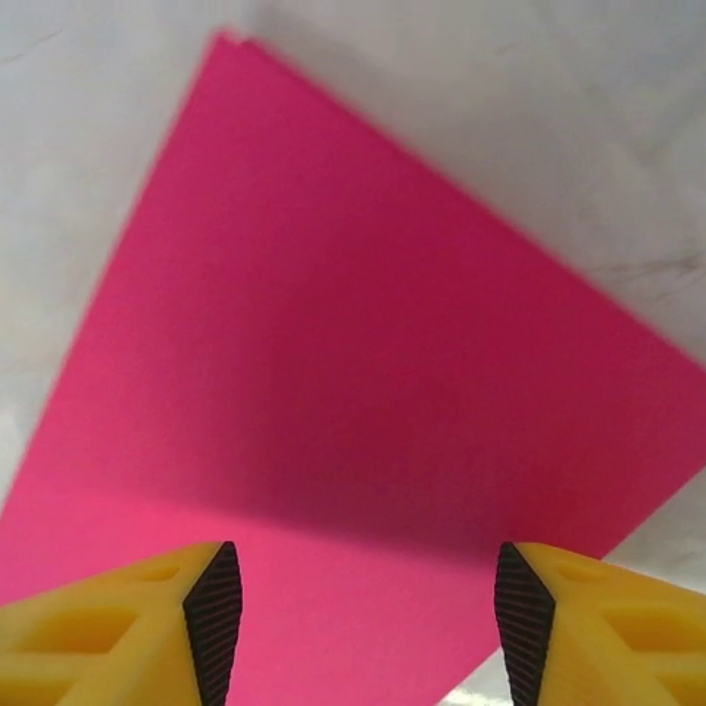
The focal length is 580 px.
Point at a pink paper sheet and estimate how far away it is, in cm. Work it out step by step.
Pixel: (334, 374)
Opposite edges: (87, 318), (572, 548)
Size in pixels = √((572 − 87)² + (548 − 318)²) = 537 px
Physical size ≈ 9.7 cm
Distance = focal length × physical size / size in pixels = 580 × 9.7 / 537 = 10.5 cm
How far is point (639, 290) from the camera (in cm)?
8.6
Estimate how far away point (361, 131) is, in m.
0.088
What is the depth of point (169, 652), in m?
0.065
